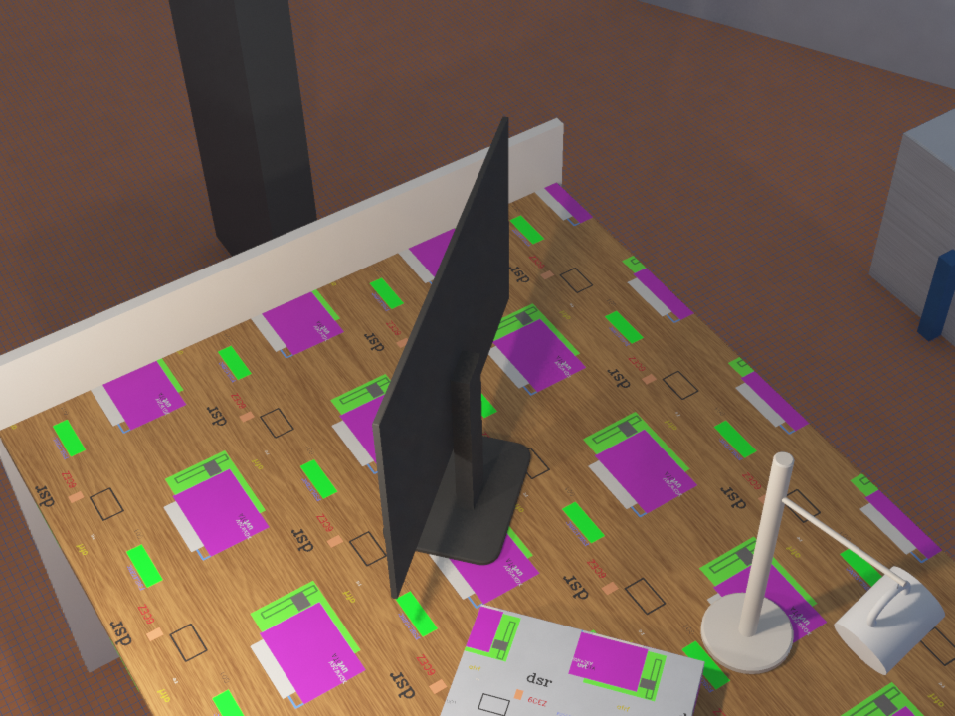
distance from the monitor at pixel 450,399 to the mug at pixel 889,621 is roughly 0.6 m
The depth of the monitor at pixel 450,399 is 1.9 m.
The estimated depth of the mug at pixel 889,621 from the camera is 1.7 m.
